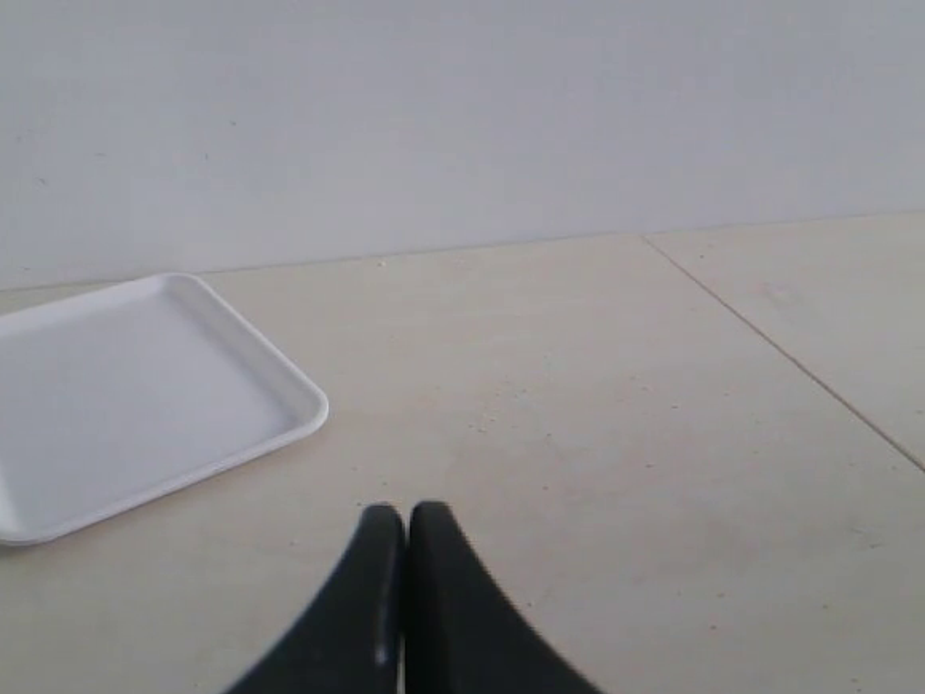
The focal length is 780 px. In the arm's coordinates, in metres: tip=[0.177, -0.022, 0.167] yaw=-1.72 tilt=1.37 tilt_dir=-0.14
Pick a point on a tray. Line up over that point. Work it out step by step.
Tray: at (98, 402)
Going straight down, the gripper lands: below the image
Error right in the image ≈ -0.203 m
Error up in the image ≈ 0.325 m
Image right, in the arm's axes = (cos(yaw), sin(yaw)) = (cos(-1.72), sin(-1.72)) = (-0.149, -0.989)
Image up, in the arm's axes = (-sin(yaw), cos(yaw)) = (0.989, -0.149)
Move = error right × image right + error up × image up = -0.203 × (-0.149, -0.989) + 0.325 × (0.989, -0.149) = (0.352, 0.152) m
Goal = tip + move = (0.177, -0.022) + (0.352, 0.152) = (0.529, 0.130) m
Length of the move = √(0.352² + 0.152²) = 0.383 m
Lined up before the move (within 0.02 m)? 0.383 ≥ 0.02, so no
